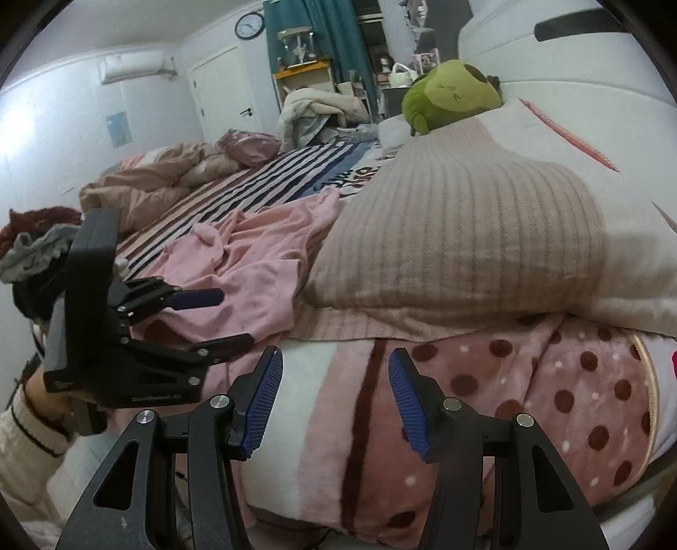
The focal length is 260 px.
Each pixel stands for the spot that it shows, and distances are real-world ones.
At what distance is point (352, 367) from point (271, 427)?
7.6 centimetres

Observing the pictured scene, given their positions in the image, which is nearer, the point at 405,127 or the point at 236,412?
the point at 236,412

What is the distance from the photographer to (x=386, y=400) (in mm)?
159

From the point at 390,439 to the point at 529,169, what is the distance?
25.2 centimetres

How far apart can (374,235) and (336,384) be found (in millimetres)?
124

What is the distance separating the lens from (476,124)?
1.440 ft

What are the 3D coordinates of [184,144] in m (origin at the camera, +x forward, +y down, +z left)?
(1.151, -0.811, 0.865)

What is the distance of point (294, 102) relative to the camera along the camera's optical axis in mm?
1539

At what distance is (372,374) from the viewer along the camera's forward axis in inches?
7.05

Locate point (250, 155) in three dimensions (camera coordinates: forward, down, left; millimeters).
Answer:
(1067, -610, 396)

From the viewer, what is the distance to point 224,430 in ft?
0.214

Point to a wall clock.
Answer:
[249,25]

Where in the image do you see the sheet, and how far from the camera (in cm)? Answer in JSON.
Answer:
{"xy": [355, 175], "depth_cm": 63.0}

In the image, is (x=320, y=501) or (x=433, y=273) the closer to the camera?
(x=320, y=501)

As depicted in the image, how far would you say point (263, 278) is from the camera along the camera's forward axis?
24.9 cm

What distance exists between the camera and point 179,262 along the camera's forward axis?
40.3 centimetres

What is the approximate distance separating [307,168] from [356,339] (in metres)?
0.787

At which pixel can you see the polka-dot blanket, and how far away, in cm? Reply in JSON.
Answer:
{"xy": [529, 380], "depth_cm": 12.8}

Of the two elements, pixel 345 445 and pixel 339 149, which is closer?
pixel 345 445

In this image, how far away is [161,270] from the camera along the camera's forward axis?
403 millimetres
